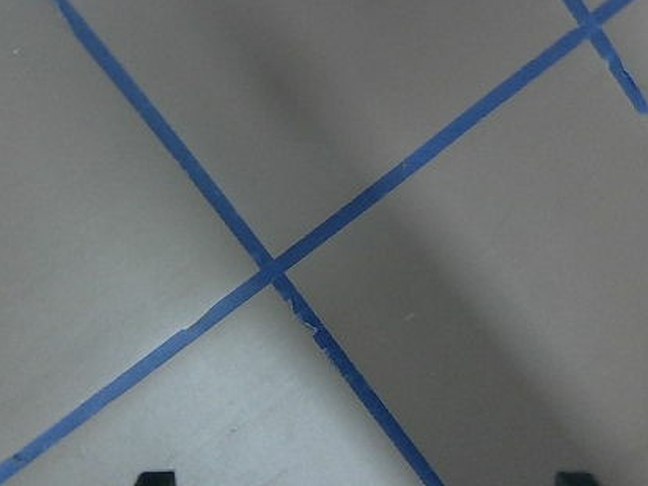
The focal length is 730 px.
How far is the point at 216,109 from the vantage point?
43.5 cm

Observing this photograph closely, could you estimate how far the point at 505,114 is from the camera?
1.474ft

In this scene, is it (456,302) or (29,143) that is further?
(456,302)

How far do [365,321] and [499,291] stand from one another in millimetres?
87

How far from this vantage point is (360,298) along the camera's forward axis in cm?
45.6

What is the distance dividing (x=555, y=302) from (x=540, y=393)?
60mm

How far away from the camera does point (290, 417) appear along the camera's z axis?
0.46 meters

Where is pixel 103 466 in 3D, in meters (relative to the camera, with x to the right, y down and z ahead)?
(-0.139, 0.140, 0.456)

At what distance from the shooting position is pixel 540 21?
44.4 centimetres

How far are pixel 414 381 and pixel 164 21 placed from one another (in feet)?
0.88

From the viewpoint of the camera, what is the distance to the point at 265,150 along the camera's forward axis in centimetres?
44.0

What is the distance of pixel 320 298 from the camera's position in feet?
1.49

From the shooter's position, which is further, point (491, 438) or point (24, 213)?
point (491, 438)

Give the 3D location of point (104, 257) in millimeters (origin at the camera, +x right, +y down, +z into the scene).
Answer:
(-133, 9, 440)

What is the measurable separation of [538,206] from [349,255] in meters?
0.12

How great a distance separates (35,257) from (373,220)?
0.21m

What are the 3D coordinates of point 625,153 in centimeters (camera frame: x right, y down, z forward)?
(18.8, -5.6, 45.8)

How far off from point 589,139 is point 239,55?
0.22 metres

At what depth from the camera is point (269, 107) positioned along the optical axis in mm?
437

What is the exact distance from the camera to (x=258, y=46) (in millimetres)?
432

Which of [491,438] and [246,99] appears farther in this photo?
[491,438]
